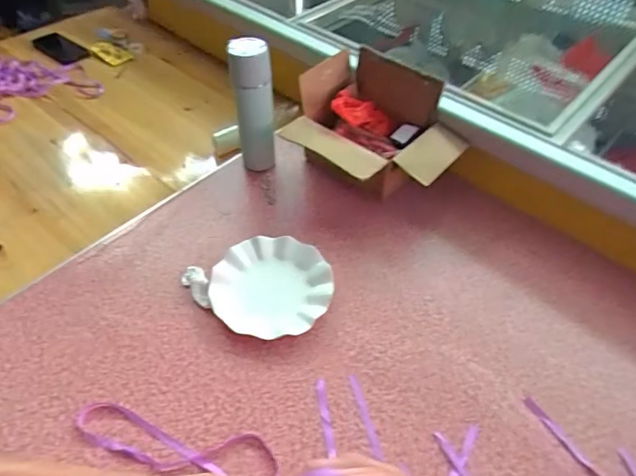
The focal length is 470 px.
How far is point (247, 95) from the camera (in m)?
0.817
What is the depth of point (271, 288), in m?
0.705
